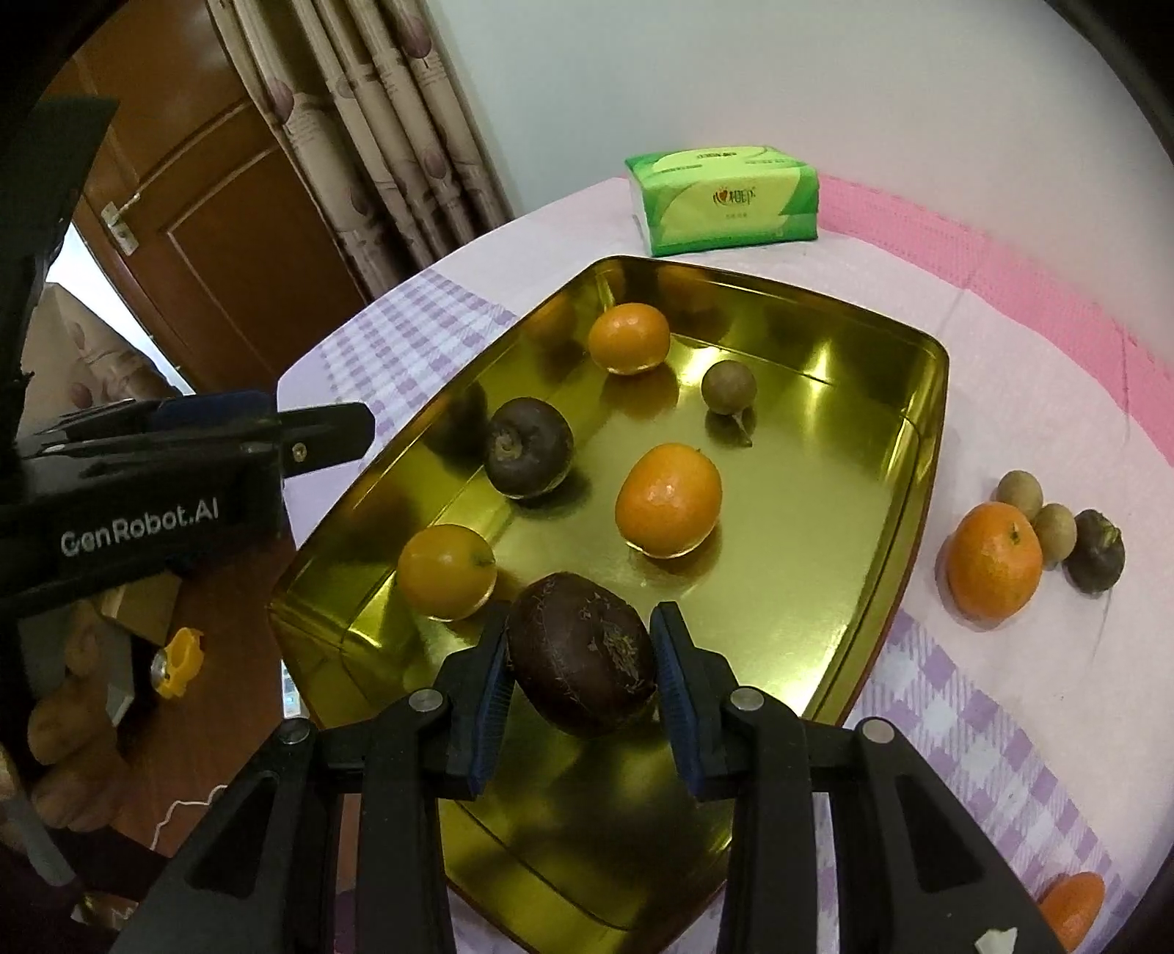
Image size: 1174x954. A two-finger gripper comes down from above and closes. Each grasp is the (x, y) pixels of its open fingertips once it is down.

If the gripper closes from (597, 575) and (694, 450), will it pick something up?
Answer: Yes

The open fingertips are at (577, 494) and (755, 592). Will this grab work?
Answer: Yes

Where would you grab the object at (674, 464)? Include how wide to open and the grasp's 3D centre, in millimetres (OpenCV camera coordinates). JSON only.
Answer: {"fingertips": [[591, 534], [749, 508]], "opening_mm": 59, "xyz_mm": [32, 8, 164]}

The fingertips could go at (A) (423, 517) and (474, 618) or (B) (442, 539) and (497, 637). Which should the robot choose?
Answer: B

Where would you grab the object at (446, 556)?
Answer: [[415, 644], [509, 531]]

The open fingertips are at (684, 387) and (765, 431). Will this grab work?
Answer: Yes

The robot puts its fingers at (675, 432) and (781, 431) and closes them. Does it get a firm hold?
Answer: No

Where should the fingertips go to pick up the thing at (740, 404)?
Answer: [[678, 402], [778, 403]]

